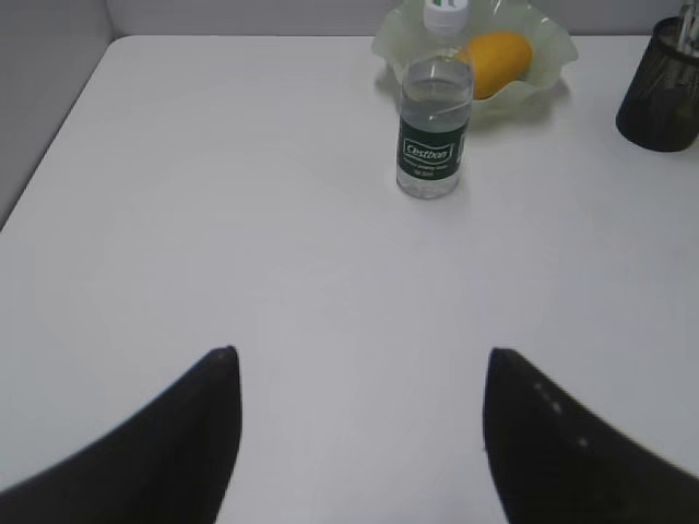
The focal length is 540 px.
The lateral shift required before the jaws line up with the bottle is 60 mm to the right.
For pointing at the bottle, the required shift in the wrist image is up.
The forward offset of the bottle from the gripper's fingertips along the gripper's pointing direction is 318 mm.
